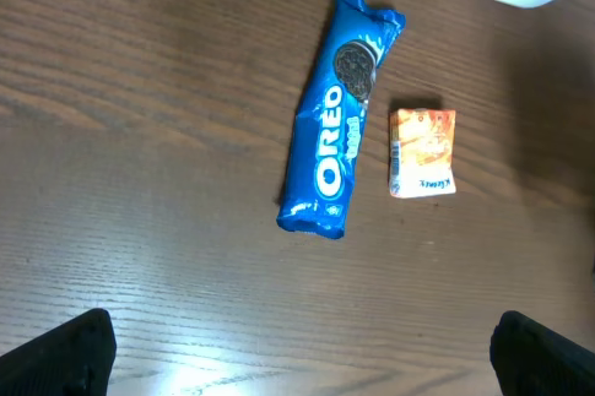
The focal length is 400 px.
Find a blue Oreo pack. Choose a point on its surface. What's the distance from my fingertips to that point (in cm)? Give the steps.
Where the fingertips would meet: at (297, 333), depth ~ 9.5 cm
Blue Oreo pack: at (364, 31), depth ~ 30.8 cm
Ahead = object depth - fingertip depth = 30.8 - 9.5 = 21.3 cm
Right of the fingertips ~ 5.0 cm
Down from the fingertips ~ -15.9 cm
Total distance = sqrt(ahead**2 + right**2 + down**2) = sqrt(21.3**2 + 5.0**2 + (-15.9)**2) = 27.0 cm
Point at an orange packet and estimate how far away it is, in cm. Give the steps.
Position in the image: (422, 128)
Edge pixels: (422, 109), (422, 195)
Size in the image = 195 - 109 = 86 px
True size ~ 7.2 cm
Distance from the camera = focal length * true size / size in the image = 400 * 7.2 / 86 = 33.5 cm
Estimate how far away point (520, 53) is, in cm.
38.7
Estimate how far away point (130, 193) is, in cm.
29.9
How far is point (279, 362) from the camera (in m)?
0.345
